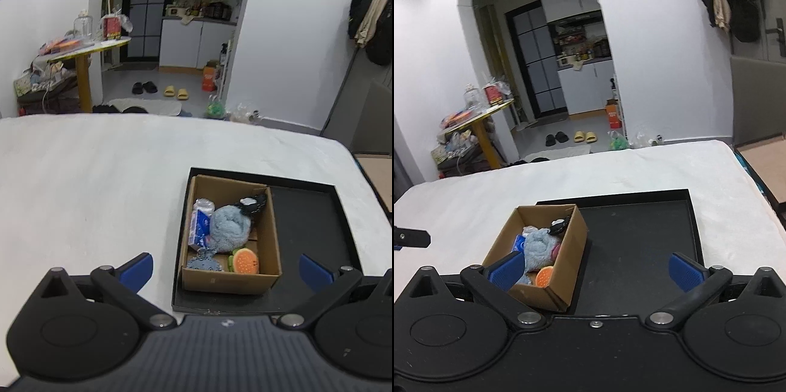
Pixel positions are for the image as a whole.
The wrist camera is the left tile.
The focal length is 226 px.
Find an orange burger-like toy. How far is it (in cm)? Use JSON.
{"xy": [246, 261], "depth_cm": 38.2}
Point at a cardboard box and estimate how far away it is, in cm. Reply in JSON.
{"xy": [273, 239], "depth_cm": 36.8}
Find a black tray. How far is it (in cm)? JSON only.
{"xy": [313, 223], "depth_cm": 52.9}
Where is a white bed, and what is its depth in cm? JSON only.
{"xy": [94, 187], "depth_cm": 49.0}
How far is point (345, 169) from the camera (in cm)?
72.4
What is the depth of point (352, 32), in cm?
97.2
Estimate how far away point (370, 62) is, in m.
1.10
